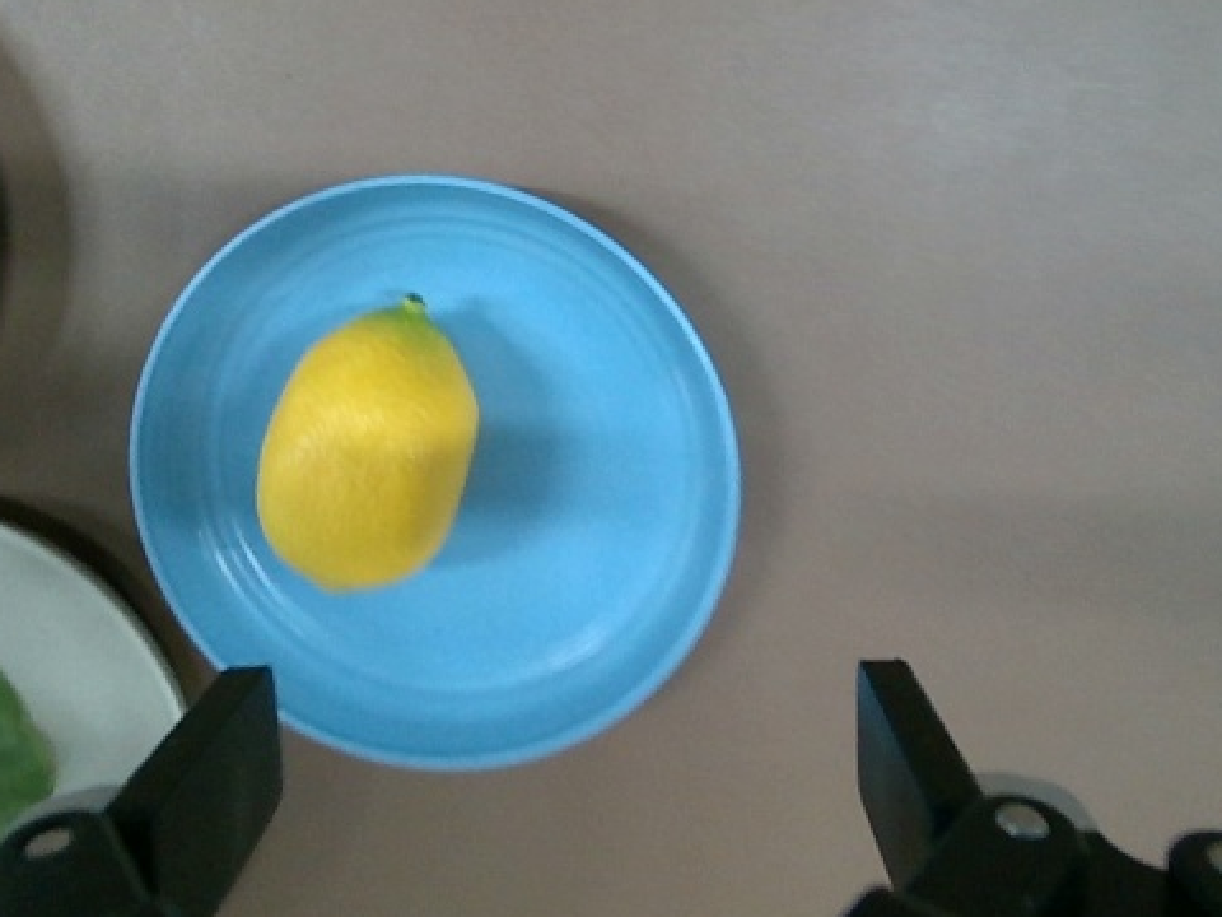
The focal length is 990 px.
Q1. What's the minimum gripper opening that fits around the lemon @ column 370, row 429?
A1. 60mm

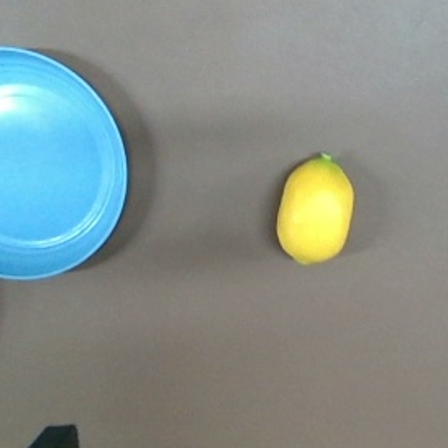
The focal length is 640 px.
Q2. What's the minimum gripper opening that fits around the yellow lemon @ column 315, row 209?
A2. 54mm

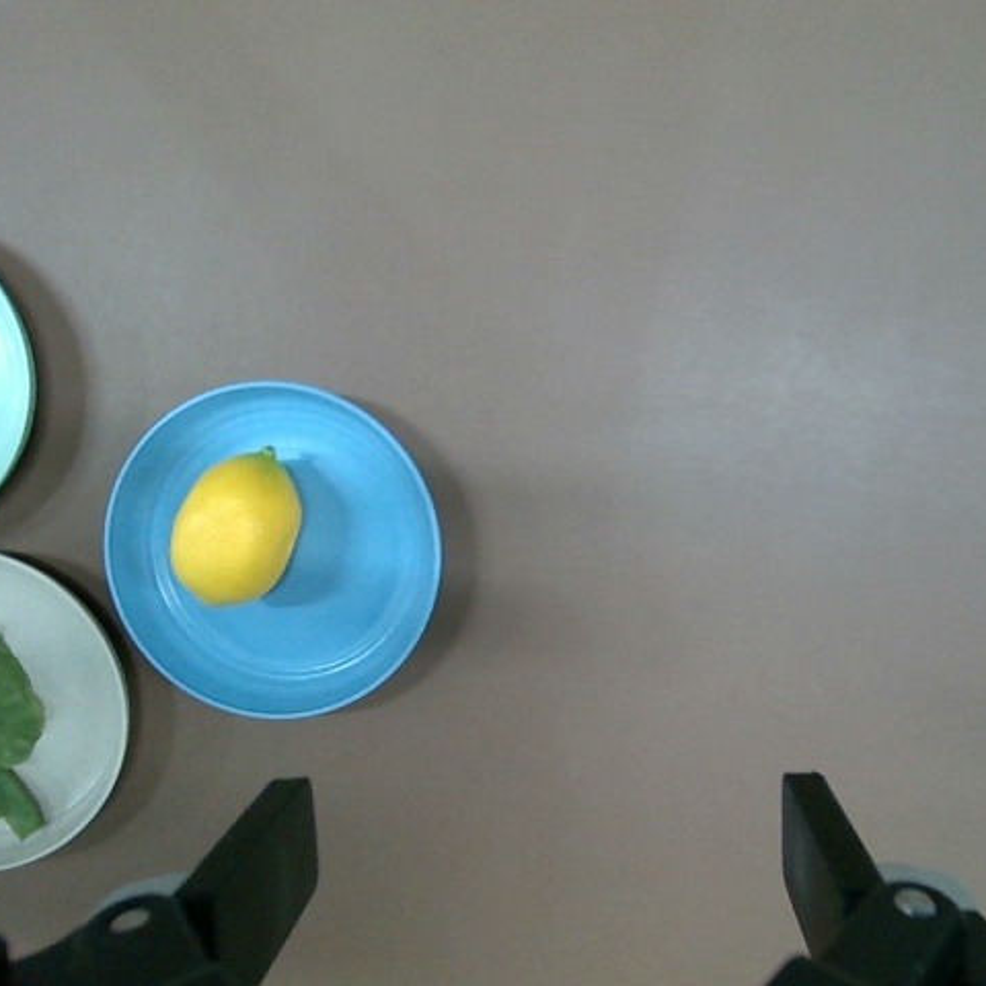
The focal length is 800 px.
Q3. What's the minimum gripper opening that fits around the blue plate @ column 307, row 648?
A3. 197mm

